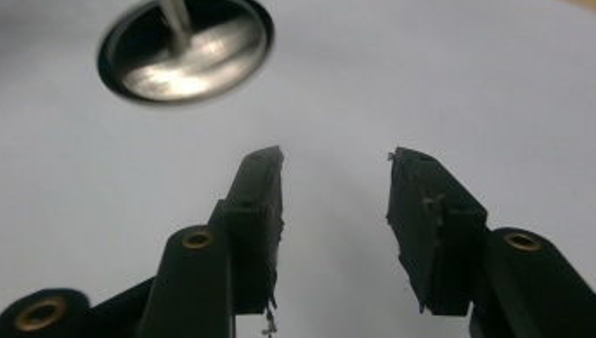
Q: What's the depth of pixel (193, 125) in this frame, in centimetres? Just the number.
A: 26.6
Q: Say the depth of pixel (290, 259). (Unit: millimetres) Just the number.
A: 212
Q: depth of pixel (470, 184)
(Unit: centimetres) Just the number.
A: 23.1
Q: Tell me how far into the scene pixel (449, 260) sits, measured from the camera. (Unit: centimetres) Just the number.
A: 7.5
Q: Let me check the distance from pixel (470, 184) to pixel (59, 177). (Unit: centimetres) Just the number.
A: 26.5
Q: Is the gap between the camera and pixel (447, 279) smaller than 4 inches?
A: Yes.
